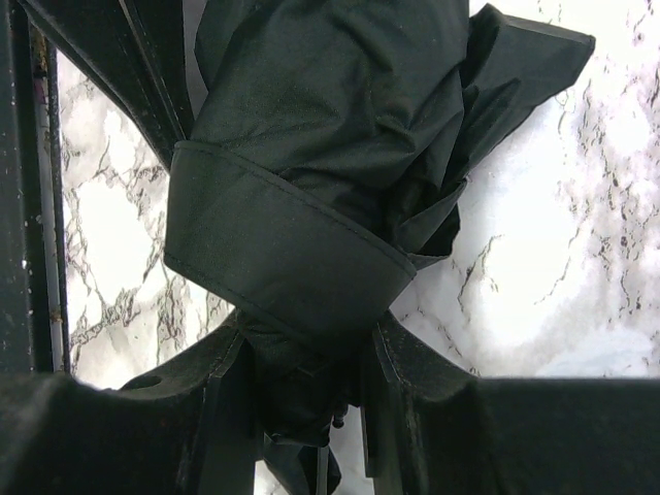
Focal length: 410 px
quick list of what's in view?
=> folded black fabric item, dark gripper fingers, marbled surface, dark edge at left
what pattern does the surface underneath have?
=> It has a white marble look with irregular grey and brownish veins.
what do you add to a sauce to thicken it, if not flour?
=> a cornstarch slurry
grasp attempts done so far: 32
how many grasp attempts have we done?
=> 32 attempts
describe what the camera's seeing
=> A bundle of folded black fabric with a stitched band around it sits between dark gripper fingers, over a pale marbled surface.
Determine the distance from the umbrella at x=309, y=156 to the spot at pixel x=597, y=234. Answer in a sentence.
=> The segment joining the umbrella at x=309, y=156 and the spot at pixel x=597, y=234 has a length of 10.2 centimeters.
